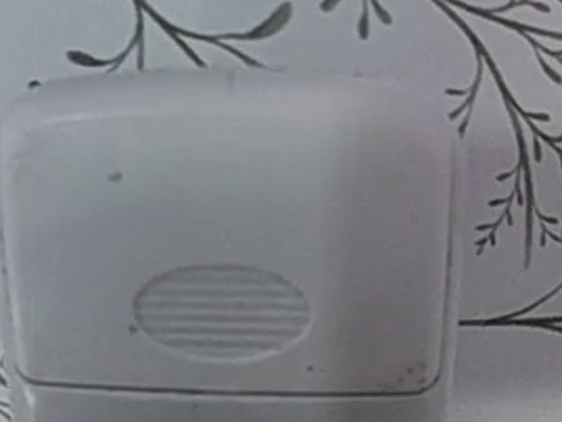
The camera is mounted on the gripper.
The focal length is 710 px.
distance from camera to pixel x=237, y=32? 14.0 cm
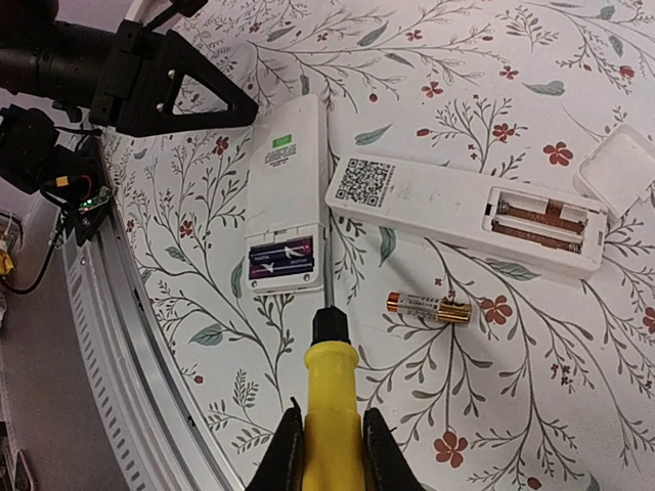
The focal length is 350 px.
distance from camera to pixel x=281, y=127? 23.2 cm
